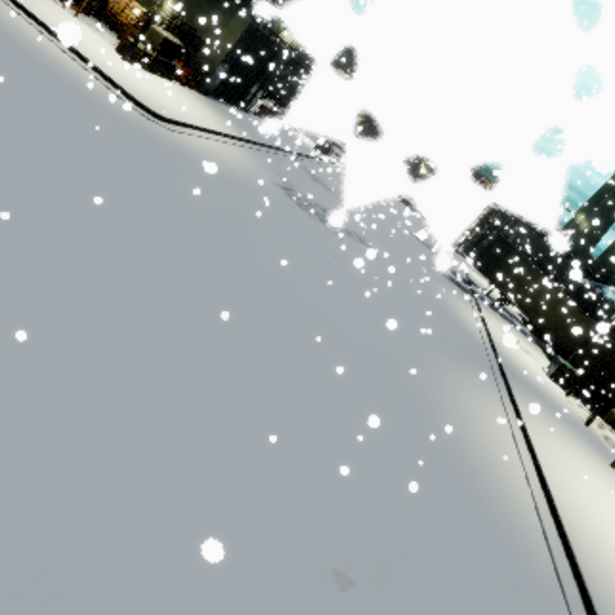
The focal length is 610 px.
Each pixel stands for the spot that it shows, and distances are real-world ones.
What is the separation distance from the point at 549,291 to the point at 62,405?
3776 cm

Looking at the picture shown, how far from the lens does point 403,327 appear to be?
20086 mm

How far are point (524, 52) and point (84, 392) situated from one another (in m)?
7.33

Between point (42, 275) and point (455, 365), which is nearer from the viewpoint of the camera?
point (42, 275)

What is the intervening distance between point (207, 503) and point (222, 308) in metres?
4.94

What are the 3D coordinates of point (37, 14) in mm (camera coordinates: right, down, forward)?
(-9444, -10295, 20374)

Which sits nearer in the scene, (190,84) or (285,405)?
(285,405)

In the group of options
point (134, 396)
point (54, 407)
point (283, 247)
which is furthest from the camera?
point (283, 247)

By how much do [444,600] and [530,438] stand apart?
10.4 m

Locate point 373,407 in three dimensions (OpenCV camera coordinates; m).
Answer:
(1.33, 1.87, 12.50)

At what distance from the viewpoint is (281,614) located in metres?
6.47

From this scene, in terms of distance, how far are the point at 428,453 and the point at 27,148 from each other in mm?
9656

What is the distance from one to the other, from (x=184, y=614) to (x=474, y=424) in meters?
11.9

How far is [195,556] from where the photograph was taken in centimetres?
629

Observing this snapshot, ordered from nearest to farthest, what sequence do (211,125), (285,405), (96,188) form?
(285,405) < (96,188) < (211,125)

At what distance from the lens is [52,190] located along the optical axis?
418 inches

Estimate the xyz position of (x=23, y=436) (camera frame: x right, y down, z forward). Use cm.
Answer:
(-259, 112, 599)

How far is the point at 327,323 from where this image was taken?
588 inches

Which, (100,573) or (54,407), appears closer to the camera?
(100,573)

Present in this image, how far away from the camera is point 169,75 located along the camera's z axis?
28.6 metres

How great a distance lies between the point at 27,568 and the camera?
505 cm

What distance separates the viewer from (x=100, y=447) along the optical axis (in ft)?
21.5

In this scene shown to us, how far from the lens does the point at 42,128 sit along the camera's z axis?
12.7 m
